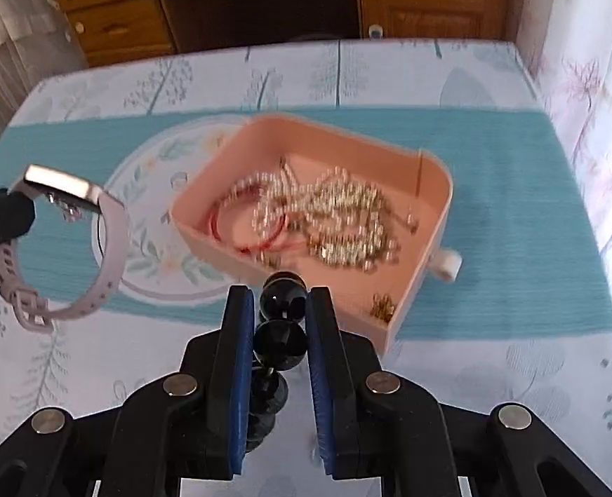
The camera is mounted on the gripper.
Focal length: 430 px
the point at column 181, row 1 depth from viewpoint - 1143 mm.
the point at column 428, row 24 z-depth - 1025 mm.
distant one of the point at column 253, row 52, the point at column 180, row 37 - The point at column 180, row 37.
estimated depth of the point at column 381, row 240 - 378 mm.
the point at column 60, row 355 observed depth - 360 mm.
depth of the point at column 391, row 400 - 80 mm.
